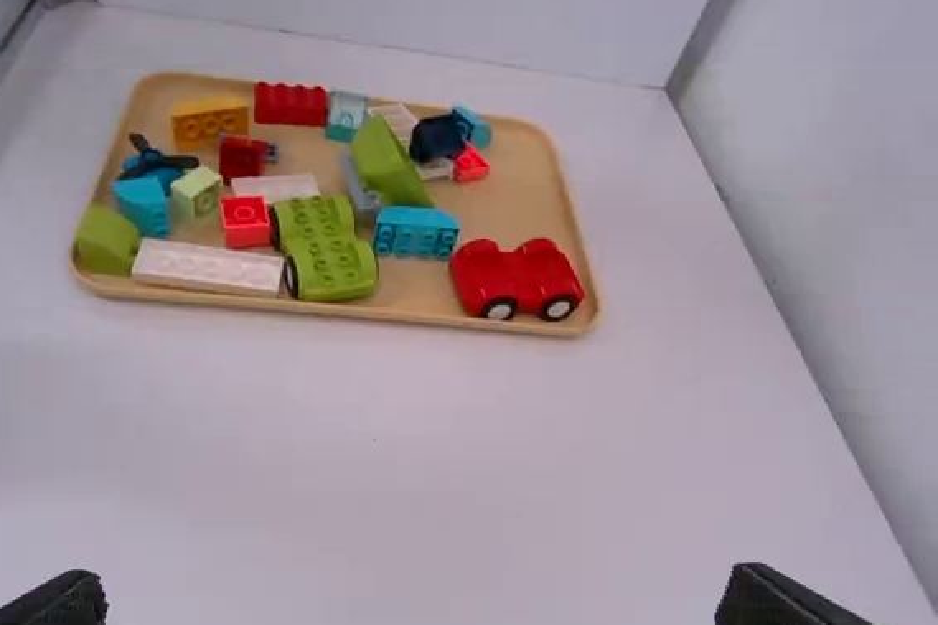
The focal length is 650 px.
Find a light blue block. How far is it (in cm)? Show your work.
Pixel: (473, 127)
Opposite edges: (454, 113), (490, 142)
Apparent size = √((490 − 454)² + (142 − 113)²) = 46 px
Actual size ≈ 4.3 cm
Depth = focal length × actual size / apparent size = 650 × 4.3 / 46 = 60.8 cm
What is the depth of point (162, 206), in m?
0.440
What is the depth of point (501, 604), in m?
0.351
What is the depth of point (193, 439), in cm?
37.8
